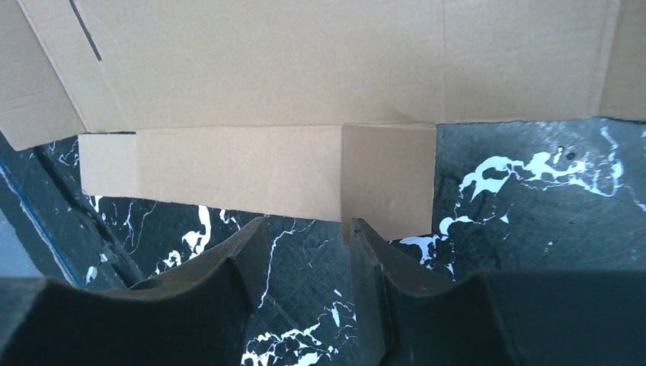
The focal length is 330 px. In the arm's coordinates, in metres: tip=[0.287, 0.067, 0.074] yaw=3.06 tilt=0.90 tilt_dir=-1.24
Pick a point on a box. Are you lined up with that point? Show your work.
Box: at (290, 89)
Going straight down, the gripper lands at: (348, 210)
Gap right in the image ≈ -0.039 m
Gap up in the image ≈ 0.074 m
Image right, in the arm's axes = (cos(yaw), sin(yaw)) = (cos(3.06), sin(3.06)) = (-0.997, 0.082)
Image up, in the arm's axes = (-sin(yaw), cos(yaw)) = (-0.082, -0.997)
Move = gap right × image right + gap up × image up = -0.039 × (-0.997, 0.082) + 0.074 × (-0.082, -0.997) = (0.033, -0.077) m
Target = tip + move = (0.287, 0.067) + (0.033, -0.077) = (0.320, -0.010) m
Length of the move = √(0.033² + (-0.077)²) = 0.084 m
Lined up (within 0.02 m)? 0.084 ≥ 0.02, so no
